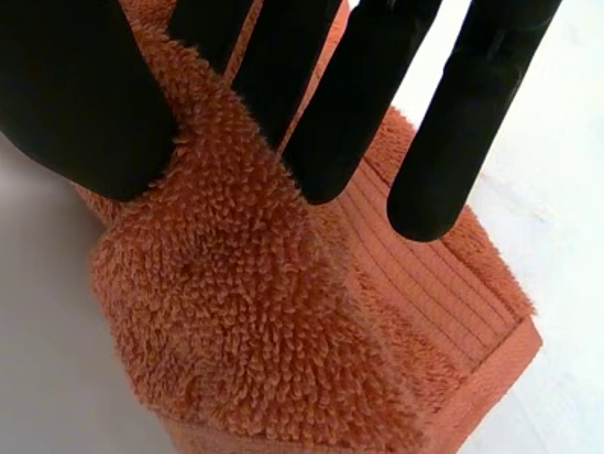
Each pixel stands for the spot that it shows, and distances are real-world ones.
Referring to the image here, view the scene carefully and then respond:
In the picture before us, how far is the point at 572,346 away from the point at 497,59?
0.154 meters

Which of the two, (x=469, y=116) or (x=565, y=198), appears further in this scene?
(x=565, y=198)

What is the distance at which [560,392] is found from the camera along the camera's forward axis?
9.03 inches

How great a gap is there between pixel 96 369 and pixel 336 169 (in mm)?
76

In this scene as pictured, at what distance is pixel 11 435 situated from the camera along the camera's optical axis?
0.421 feet

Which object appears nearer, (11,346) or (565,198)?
(11,346)

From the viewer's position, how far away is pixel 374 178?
18.5 cm

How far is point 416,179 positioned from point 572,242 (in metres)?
0.164

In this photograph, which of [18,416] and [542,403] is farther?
[542,403]

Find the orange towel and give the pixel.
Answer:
[258,316]

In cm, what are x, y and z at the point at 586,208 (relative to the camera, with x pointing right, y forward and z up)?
(13.0, 28.8, 0.8)

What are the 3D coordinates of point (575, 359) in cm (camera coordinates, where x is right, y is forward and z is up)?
(10.4, 24.1, -5.1)

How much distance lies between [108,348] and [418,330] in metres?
0.087

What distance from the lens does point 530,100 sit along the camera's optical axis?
0.301 meters

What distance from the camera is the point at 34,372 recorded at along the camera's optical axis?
13.5 centimetres

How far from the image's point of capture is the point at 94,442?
13.7 cm

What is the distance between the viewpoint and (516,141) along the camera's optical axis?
281 millimetres

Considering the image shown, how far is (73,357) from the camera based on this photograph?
0.141 meters
